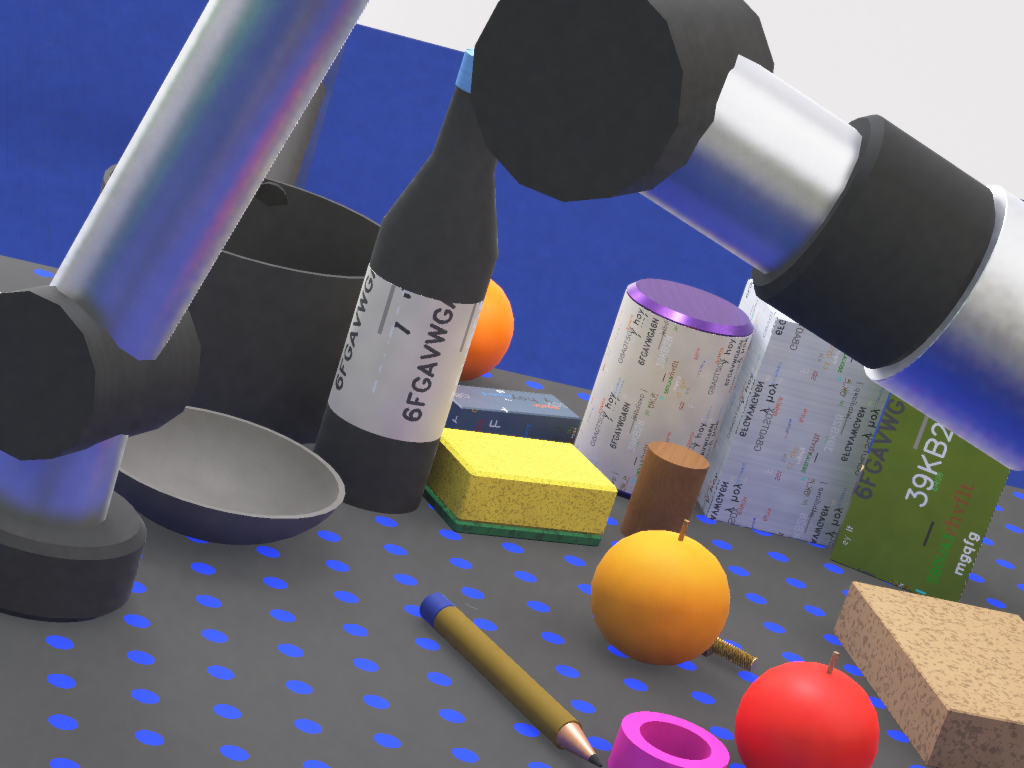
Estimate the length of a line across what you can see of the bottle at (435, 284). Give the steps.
True size ≈ 5.9 cm
Opposite edges: (369, 264), (484, 299)
Size in pixels = √((484 − 369)² + (299 − 264)²) = 120 px
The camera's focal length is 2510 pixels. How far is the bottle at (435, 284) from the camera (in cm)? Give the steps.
Distance = focal length × true size ÷ size in pixels = 2510 × 5.9 ÷ 120 = 123.4 cm
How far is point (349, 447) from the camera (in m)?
1.246
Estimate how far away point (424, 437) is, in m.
1.249
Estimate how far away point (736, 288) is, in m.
4.556
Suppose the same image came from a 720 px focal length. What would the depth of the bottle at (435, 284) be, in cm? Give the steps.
Distance = focal length × true size ÷ size in pixels = 720 × 5.9 ÷ 120 = 35.4 cm
